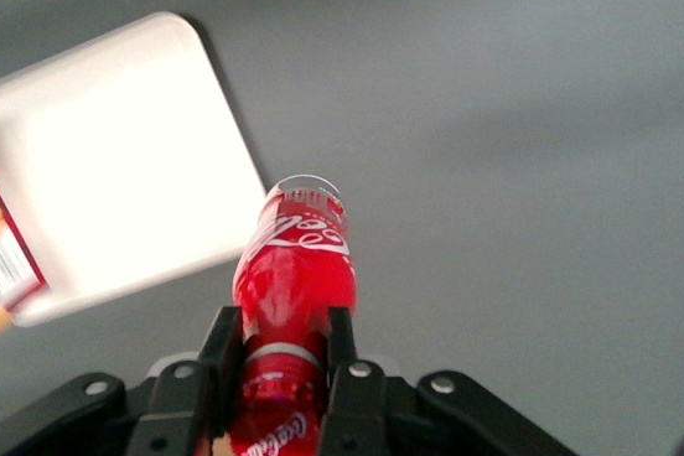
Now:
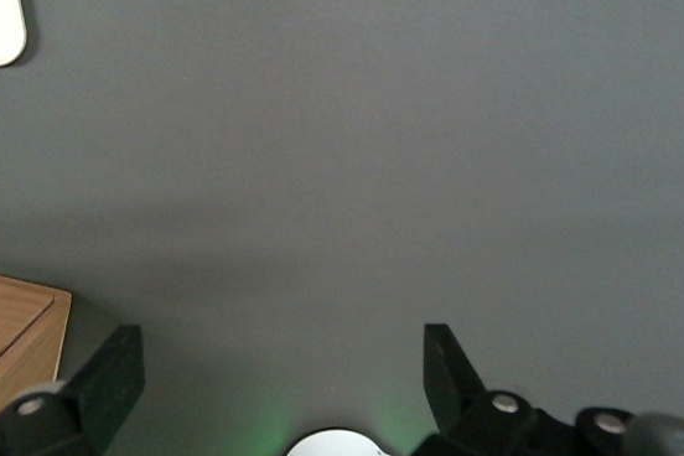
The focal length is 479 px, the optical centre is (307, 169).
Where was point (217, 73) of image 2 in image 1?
[456, 197]
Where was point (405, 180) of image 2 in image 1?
[678, 246]
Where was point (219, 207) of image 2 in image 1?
[484, 318]
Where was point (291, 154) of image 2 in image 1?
[547, 251]
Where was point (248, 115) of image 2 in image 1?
[495, 227]
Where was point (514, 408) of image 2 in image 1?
on the gripper
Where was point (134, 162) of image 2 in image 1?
[393, 298]
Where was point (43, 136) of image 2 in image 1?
hidden
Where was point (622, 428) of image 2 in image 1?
on the gripper
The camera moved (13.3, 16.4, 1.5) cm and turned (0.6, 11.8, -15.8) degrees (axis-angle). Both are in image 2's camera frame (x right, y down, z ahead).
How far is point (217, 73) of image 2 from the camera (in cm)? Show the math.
Same point in image 1: (456, 197)
Lens distortion: small
Without the rotation = (456, 197) rotated by (-0.6, -11.8, 15.8) degrees = (341, 226)
Shift in y = 226 − 73 = 153 px
Pixels from centre = 226 − 169 = 57 px
Depth = (focal length × move down − pixels from centre × move ahead) ÷ shift = (479 × 16.4 − 57 × 1.5) ÷ 153 = (7855.6 − 85.5) ÷ 153 = 7770.1 ÷ 153 = 50.8 cm
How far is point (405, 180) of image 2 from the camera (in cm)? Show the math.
Same point in image 1: (678, 246)
Lens distortion: small
Without the rotation = (678, 246) rotated by (-0.6, -11.8, 15.8) degrees = (512, 316)
Shift in y = 316 − 180 = 136 px
Pixels from centre = 316 − 169 = 147 px
Depth = (focal length × move down − pixels from centre × move ahead) ÷ shift = (479 × 16.4 − 147 × 1.5) ÷ 136 = (7855.6 − 220.5) ÷ 136 = 7635.1 ÷ 136 = 56.1 cm
